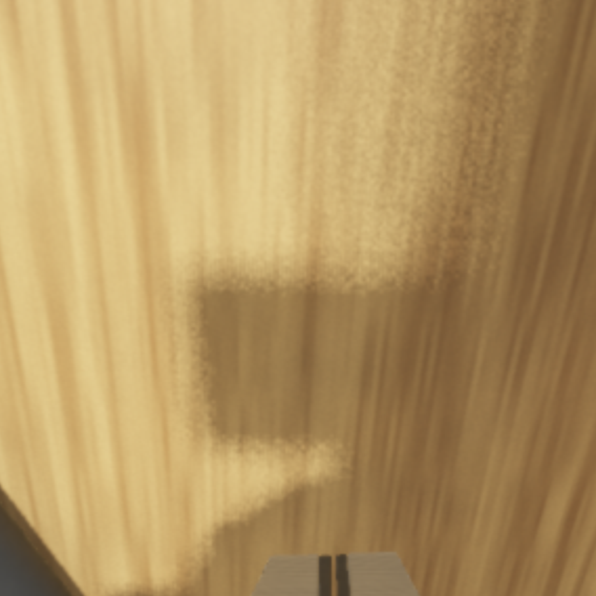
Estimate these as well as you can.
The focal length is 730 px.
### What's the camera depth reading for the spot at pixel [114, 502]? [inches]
About 5.7 inches

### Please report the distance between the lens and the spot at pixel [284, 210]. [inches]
About 4.7 inches

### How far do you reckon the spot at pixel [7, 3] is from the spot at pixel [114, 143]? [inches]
About 0.8 inches

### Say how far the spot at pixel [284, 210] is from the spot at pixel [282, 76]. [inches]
About 0.8 inches

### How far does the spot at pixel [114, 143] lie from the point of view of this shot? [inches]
About 4.6 inches

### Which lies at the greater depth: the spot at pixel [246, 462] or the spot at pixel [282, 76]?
The spot at pixel [246, 462]

